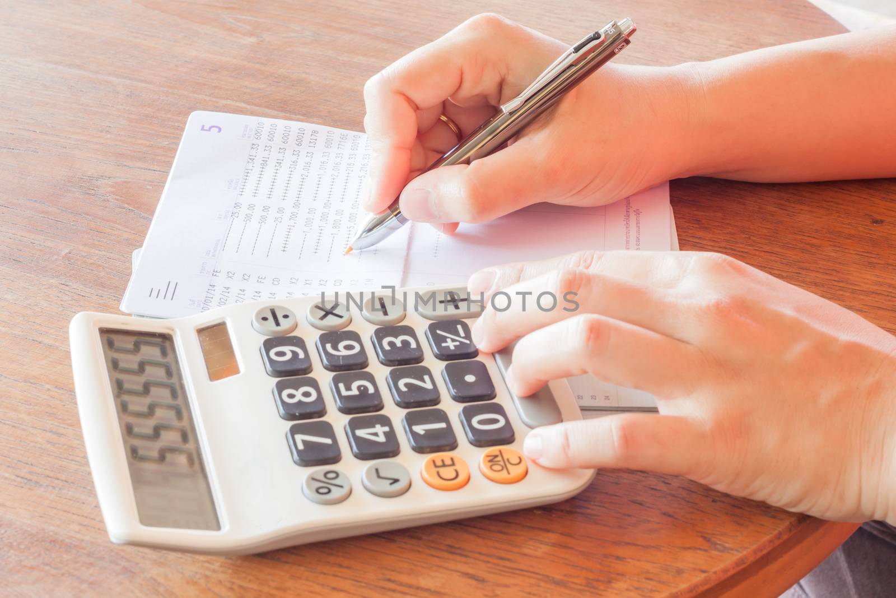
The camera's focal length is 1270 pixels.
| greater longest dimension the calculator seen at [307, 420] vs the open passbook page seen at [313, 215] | the open passbook page |
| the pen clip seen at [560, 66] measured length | 0.04 m |
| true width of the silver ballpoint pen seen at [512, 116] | 0.01 m |
